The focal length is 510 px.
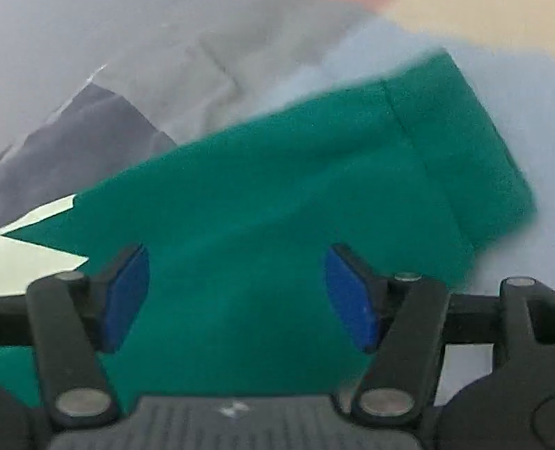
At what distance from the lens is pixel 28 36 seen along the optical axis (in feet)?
3.90

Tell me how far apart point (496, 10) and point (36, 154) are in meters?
0.34

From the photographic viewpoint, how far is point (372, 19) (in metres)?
0.32

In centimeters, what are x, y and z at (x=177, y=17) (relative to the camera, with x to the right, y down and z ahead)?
(-8.3, -17.2, 40.4)

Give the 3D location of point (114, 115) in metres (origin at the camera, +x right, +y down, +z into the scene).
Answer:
(-0.117, -0.078, 0.357)

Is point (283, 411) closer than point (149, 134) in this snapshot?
Yes

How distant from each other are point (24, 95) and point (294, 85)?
3.939 ft

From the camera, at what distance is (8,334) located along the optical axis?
83mm

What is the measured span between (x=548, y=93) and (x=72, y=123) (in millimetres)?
324

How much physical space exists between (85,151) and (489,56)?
0.27 metres

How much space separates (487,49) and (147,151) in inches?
8.73

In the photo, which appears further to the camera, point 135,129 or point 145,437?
point 135,129

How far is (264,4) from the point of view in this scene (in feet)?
1.22

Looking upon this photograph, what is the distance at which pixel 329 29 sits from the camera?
0.33 metres

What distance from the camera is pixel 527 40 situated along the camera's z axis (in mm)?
269

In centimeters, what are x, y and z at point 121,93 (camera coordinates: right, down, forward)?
(-11.6, -9.6, 36.6)

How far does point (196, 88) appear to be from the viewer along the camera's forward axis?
0.34 m

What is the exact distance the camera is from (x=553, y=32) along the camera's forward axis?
26.6 cm

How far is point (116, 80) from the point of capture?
376 mm

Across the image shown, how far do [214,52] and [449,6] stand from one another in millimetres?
170
